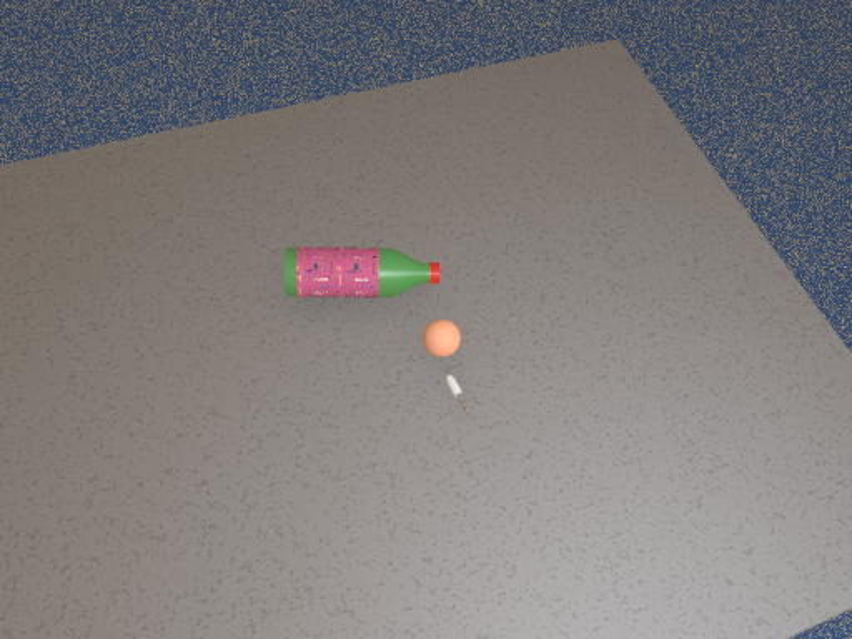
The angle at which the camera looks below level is 59°.
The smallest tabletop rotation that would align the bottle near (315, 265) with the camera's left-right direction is 2°.
